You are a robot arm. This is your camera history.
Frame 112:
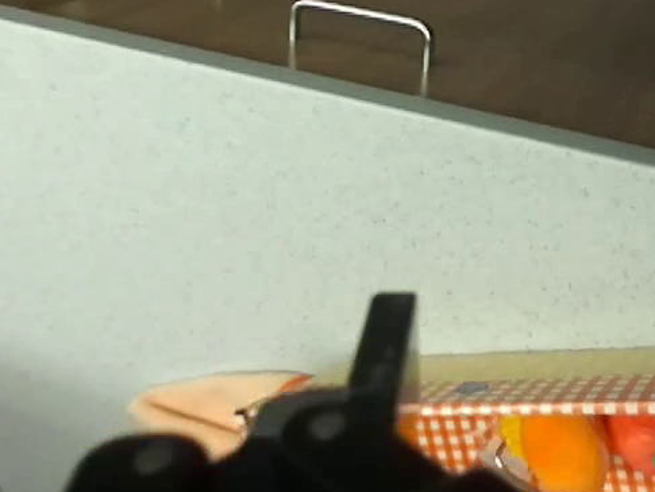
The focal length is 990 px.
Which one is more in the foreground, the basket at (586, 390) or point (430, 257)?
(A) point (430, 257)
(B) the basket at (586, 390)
(B) the basket at (586, 390)
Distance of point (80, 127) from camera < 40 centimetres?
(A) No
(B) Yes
(A) No
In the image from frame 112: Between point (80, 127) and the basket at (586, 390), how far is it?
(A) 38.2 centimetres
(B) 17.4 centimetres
(A) 38.2 centimetres
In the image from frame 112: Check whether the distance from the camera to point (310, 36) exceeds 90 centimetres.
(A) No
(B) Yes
(A) No
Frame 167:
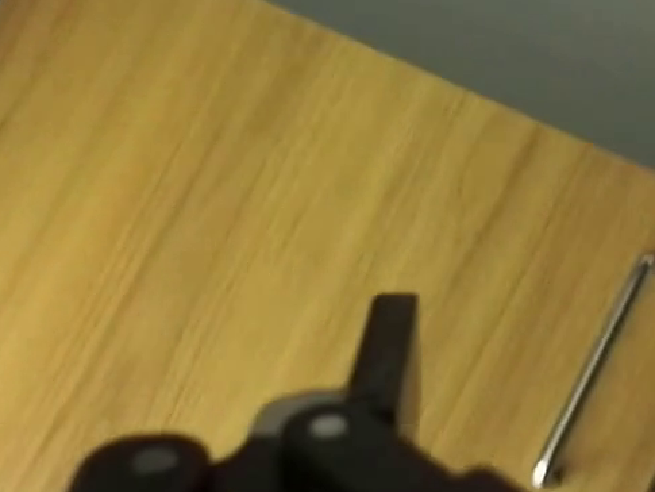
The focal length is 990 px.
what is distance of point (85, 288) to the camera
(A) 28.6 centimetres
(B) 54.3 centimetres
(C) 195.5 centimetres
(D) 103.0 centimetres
(B) 54.3 centimetres
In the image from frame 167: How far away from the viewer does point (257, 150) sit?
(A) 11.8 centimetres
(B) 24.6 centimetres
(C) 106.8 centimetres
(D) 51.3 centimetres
(D) 51.3 centimetres
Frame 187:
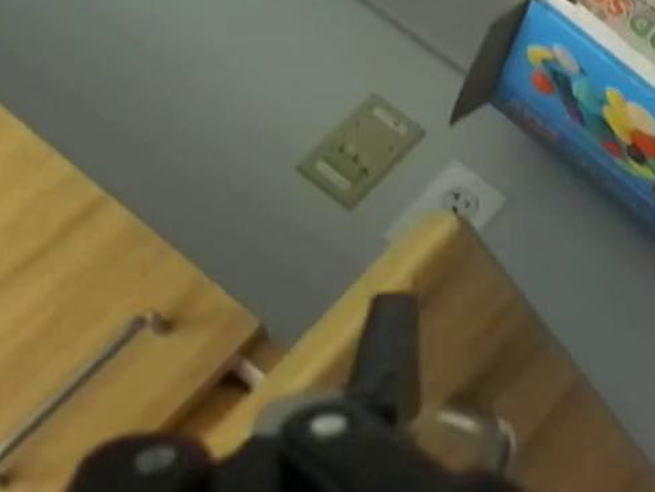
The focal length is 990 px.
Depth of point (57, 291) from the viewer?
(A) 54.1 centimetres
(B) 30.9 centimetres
(A) 54.1 centimetres
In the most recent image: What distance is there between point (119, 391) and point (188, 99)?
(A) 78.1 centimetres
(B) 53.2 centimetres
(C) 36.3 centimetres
(B) 53.2 centimetres
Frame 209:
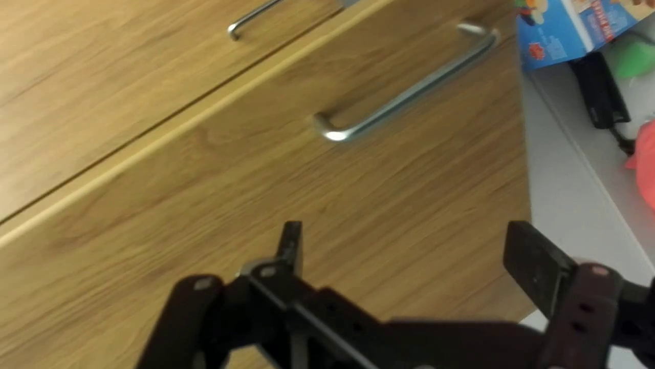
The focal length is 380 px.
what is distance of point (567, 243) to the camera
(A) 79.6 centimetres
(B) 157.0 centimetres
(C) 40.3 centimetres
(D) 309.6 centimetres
(A) 79.6 centimetres
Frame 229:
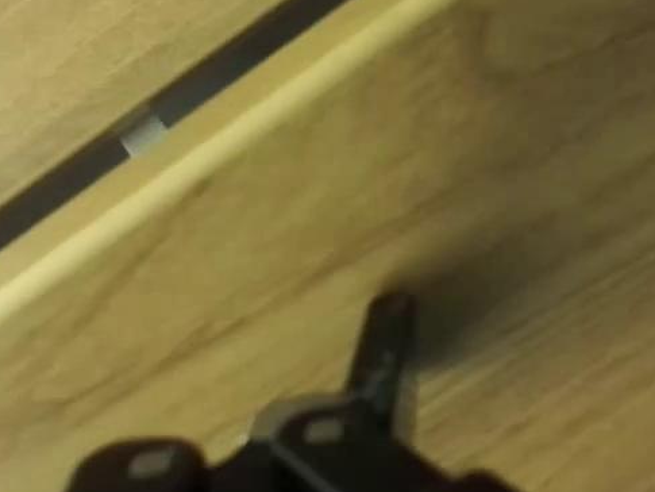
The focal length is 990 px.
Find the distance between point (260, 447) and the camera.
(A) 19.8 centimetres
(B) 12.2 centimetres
(B) 12.2 centimetres
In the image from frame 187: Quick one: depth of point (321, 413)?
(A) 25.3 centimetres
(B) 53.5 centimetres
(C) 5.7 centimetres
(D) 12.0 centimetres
(D) 12.0 centimetres
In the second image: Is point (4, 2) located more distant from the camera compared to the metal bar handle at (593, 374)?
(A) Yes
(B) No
(A) Yes
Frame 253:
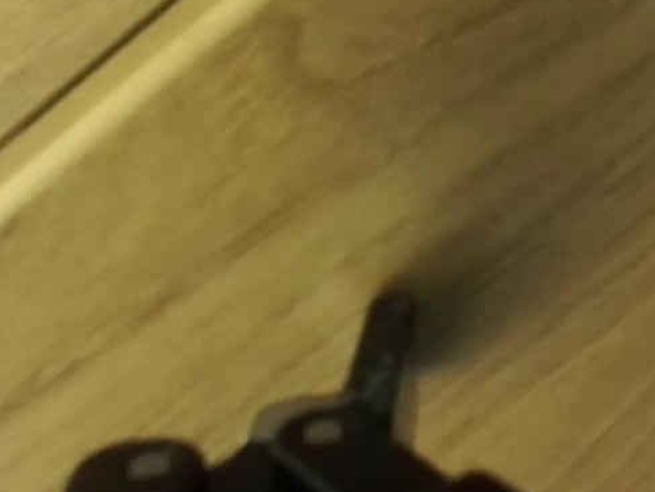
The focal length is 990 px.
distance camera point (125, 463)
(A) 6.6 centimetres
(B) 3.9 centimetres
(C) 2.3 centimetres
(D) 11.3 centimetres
(D) 11.3 centimetres
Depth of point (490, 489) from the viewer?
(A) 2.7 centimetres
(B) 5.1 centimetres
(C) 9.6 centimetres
(C) 9.6 centimetres
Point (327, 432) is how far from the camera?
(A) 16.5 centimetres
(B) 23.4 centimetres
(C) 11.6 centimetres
(C) 11.6 centimetres
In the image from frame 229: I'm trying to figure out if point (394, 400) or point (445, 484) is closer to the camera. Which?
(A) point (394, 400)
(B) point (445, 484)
(B) point (445, 484)
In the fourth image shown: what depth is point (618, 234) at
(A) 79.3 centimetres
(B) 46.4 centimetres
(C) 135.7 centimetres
(A) 79.3 centimetres
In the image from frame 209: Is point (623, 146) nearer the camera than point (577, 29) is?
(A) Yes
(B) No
(B) No
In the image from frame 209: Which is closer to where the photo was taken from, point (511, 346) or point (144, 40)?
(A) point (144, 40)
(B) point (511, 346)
(B) point (511, 346)
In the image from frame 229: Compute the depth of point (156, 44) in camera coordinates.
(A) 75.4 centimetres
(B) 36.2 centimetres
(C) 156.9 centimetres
(B) 36.2 centimetres
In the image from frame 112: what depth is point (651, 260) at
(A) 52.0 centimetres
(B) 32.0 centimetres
(A) 52.0 centimetres
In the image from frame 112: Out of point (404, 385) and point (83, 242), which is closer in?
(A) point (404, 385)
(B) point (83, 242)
(A) point (404, 385)
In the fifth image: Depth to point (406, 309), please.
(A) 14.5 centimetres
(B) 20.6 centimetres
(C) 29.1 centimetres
(A) 14.5 centimetres
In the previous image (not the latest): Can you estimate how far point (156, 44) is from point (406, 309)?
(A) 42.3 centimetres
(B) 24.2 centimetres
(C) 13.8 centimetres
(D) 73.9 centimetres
(B) 24.2 centimetres
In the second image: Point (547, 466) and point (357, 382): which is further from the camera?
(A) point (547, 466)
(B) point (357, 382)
(A) point (547, 466)
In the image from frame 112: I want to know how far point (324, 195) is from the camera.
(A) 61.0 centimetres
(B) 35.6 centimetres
(A) 61.0 centimetres
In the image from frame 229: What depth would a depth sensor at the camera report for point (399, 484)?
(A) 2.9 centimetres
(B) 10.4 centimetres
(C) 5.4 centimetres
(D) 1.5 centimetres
(B) 10.4 centimetres
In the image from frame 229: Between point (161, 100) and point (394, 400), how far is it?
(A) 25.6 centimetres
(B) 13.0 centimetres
(A) 25.6 centimetres
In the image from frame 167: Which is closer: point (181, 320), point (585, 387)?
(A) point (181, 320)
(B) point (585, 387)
(B) point (585, 387)
